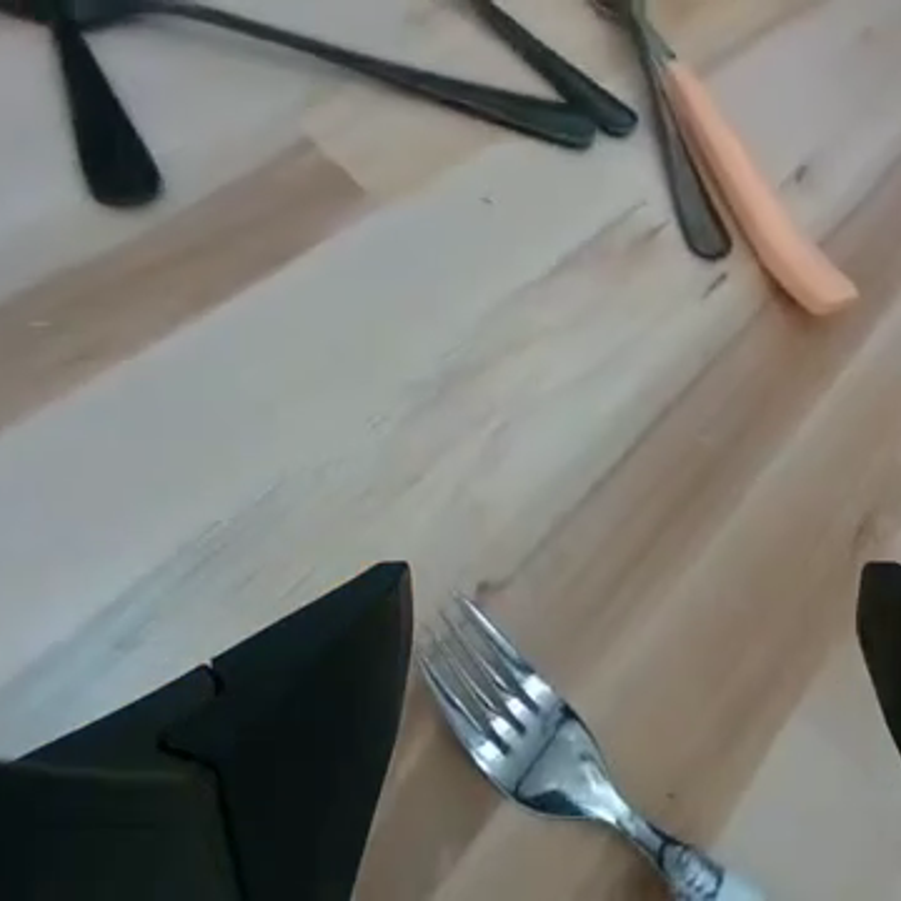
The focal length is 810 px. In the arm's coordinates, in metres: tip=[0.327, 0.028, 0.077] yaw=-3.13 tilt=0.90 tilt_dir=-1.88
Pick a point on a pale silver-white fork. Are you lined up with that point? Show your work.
Pale silver-white fork: at (534, 747)
Going straight down, the gripper lands at: (477, 710)
Offset right in the picture ≈ 0.013 m
Offset up in the picture ≈ -0.007 m
Picture right, in the arm's axes = (cos(yaw), sin(yaw)) = (cos(-3.13), sin(-3.13)) = (-1.000, -0.012)
Picture up, in the arm's axes = (-sin(yaw), cos(yaw)) = (0.012, -1.000)
Move = offset right · picture right + offset up · picture up = 0.013 · (-1.000, -0.012) + (-0.007) · (0.012, -1.000) = (-0.013, 0.007) m
Target = tip + move = (0.327, 0.028) + (-0.013, 0.007) = (0.314, 0.035) m
Length of the move = √((-0.013)² + 0.007²) = 0.015 m
Lined up (within 0.02 m)? 0.015 < 0.02, so yes
